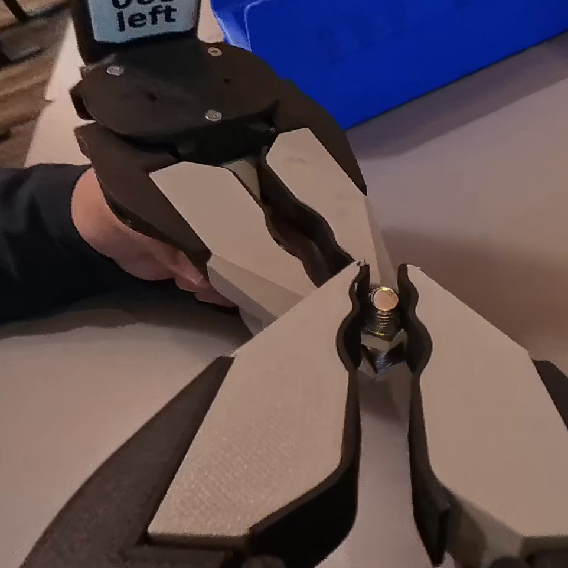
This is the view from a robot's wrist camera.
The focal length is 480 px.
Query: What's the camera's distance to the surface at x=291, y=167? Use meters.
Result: 0.185 meters
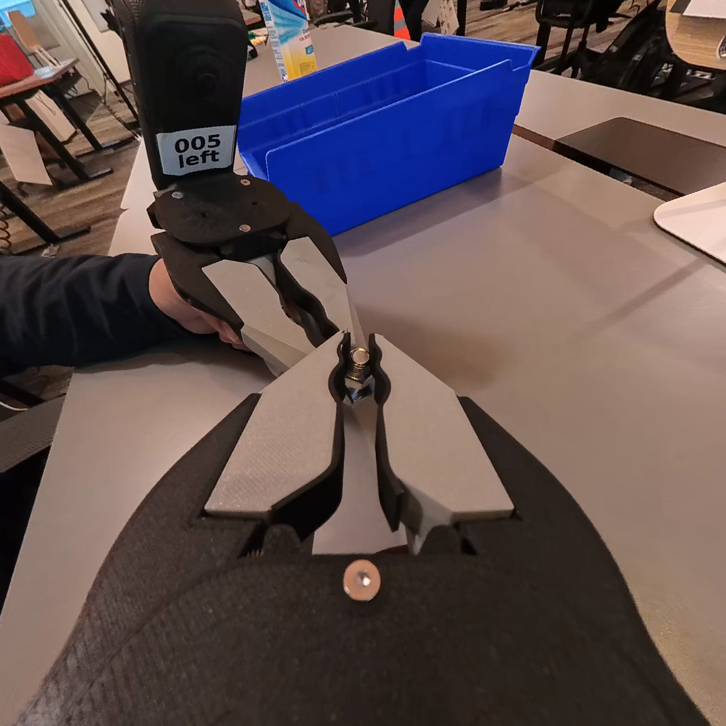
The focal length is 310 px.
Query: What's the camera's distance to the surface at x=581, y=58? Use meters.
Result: 2.171 meters
